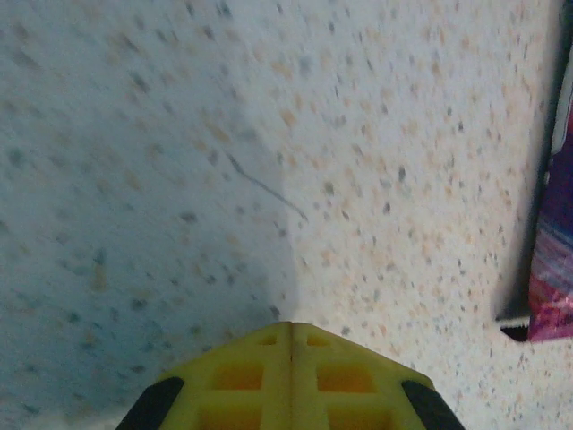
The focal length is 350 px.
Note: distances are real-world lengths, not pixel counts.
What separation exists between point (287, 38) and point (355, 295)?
76mm

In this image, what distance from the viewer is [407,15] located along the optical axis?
104 millimetres

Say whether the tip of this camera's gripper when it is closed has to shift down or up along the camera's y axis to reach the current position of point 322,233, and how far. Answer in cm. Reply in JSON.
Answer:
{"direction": "up", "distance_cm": 2.9}

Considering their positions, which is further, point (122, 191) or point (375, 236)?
point (375, 236)

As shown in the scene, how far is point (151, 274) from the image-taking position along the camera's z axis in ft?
0.272

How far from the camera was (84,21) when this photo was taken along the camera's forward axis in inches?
2.81

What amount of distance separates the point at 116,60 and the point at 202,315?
63 mm

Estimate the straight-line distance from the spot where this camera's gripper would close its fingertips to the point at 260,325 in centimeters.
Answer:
1.0

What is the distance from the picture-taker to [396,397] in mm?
59

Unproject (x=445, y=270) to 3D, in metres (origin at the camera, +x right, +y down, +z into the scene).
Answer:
(0.056, 0.020, 0.123)

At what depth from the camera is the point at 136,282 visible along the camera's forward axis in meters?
0.082

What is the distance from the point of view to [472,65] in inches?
4.58

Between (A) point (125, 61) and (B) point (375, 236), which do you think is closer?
(A) point (125, 61)

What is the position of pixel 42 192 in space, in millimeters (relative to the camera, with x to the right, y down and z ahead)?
(-51, -5, 72)

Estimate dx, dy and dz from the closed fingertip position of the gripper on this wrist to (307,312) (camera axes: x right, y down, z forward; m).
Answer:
(0.005, -0.006, 0.009)

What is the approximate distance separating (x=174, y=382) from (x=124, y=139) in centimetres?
5.2

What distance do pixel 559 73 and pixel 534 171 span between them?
1.52 inches

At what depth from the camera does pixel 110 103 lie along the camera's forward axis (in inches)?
2.96

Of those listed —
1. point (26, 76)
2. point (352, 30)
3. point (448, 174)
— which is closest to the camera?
point (26, 76)

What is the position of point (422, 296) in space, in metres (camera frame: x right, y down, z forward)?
(0.047, 0.028, 0.120)

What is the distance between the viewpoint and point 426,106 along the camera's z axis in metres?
0.111

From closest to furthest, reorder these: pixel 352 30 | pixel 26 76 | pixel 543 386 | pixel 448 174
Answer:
pixel 26 76, pixel 352 30, pixel 448 174, pixel 543 386

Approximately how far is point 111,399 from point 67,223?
0.043 m

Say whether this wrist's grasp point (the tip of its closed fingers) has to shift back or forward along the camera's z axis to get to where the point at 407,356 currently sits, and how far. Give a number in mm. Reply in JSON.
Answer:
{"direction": "forward", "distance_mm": 28}

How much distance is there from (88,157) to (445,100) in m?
0.105

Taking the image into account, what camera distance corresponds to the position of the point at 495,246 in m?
0.132

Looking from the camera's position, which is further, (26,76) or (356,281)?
(356,281)
